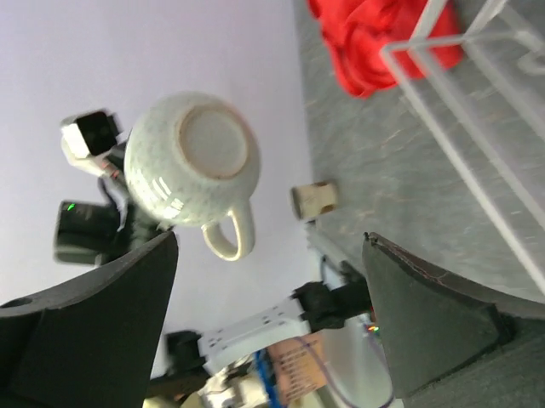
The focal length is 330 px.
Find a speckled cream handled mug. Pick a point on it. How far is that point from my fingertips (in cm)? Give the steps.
Where the fingertips would meet: pixel (268, 242), depth ≈ 14.9 cm
Speckled cream handled mug: pixel (192, 155), depth ≈ 21.3 cm
Forward = object depth − fingertip depth = 21.3 − 14.9 = 6.4 cm
Right of the fingertips ≈ -5.0 cm
Down from the fingertips ≈ -4.9 cm
Total distance = √(forward² + right² + down²) = √(6.4² + (-5.0)² + (-4.9)²) = 9.5 cm
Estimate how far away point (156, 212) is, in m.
0.236
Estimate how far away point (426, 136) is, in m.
0.418
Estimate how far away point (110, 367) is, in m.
0.088
